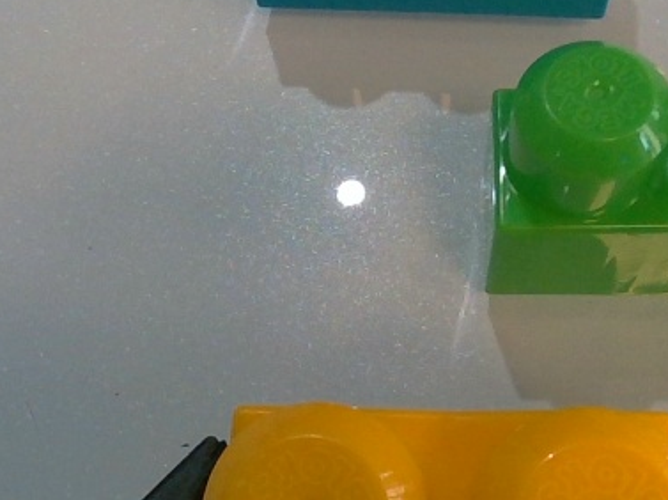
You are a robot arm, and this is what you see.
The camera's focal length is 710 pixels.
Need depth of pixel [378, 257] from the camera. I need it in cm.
17.5 cm.
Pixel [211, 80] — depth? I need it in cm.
20.5 cm.
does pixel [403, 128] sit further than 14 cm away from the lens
Yes.
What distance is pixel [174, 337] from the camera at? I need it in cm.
17.5 cm.
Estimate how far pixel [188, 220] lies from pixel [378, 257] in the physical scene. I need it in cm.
5.1 cm.
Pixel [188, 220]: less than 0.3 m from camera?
Yes.
